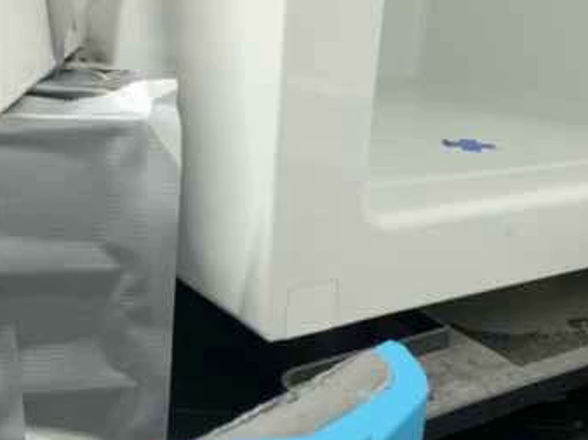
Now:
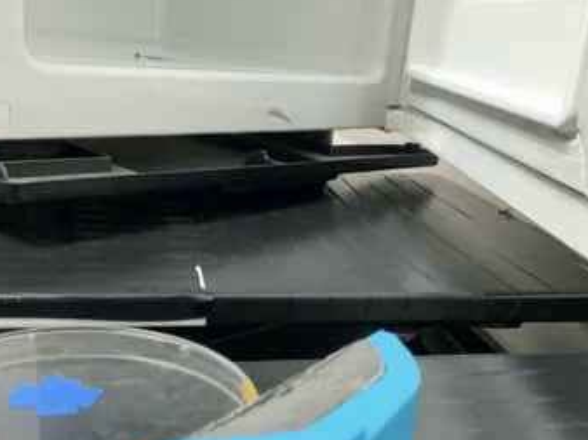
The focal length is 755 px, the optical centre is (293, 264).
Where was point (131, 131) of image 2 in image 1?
[479, 287]
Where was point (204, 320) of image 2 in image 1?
out of view
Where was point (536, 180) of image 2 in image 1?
out of view
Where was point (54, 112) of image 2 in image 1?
[390, 280]
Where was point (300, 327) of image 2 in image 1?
out of view
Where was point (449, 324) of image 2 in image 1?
out of view
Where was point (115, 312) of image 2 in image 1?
out of view
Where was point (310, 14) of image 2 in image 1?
out of view
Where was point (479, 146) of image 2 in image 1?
out of view
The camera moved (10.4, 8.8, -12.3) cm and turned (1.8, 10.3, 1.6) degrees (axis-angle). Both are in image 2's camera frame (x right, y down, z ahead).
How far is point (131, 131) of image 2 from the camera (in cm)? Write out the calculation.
Match in image 1: (479, 287)
Lens distortion: small
With the camera's turn undone = (479, 287) rotated by (-1.8, -10.3, -1.6) degrees = (341, 307)
Parallax in x = 341 - 131 = 210 px
Pixels from centre = 341 - 293 = 48 px
Depth = (focal length * move right - pixels from centre * move ahead) / parallax = (755 * 10.4 - 48 * (-12.3)) / 210 = (7852 - (-590.4)) / 210 = 8442.4 / 210 = 40.2 cm
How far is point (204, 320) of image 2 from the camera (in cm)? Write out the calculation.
Match in image 1: out of view, so can't triangulate
Depth ~ 30.1 cm
